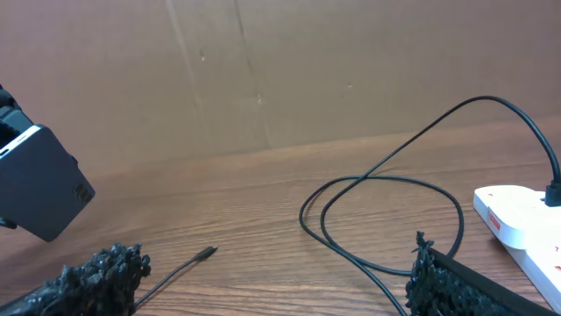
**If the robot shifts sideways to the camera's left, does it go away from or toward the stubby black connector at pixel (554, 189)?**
away from

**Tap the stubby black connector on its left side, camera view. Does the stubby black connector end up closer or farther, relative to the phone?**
farther

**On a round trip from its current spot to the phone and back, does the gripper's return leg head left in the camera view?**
no

